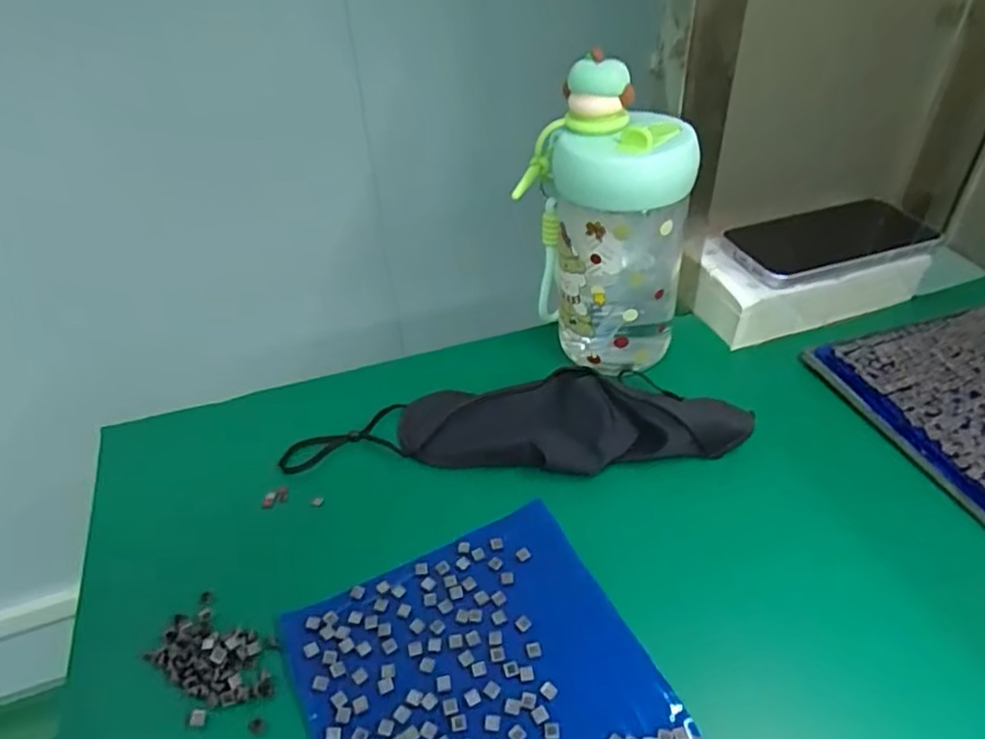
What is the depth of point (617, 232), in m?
0.388
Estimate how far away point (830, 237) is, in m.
0.488
